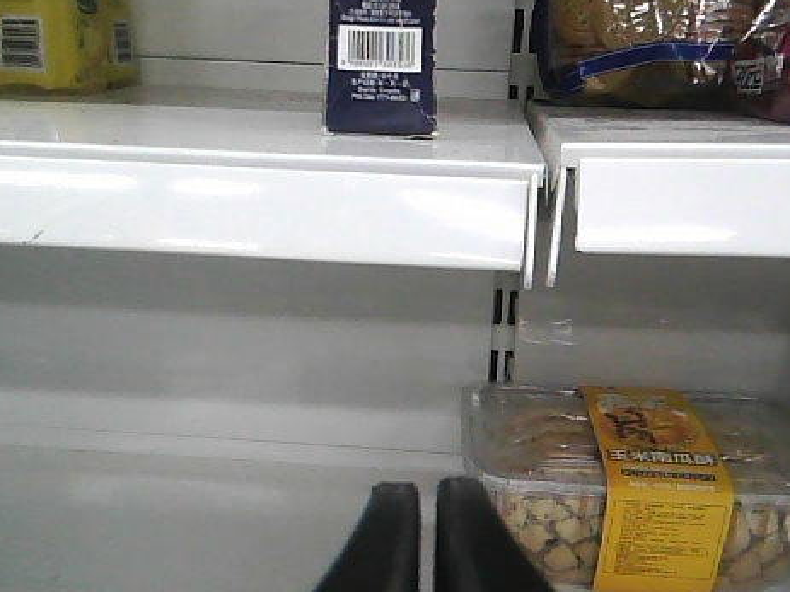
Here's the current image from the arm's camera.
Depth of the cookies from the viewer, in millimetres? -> About 309 mm.
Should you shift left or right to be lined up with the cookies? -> Left.
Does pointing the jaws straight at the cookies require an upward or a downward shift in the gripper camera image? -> Up.
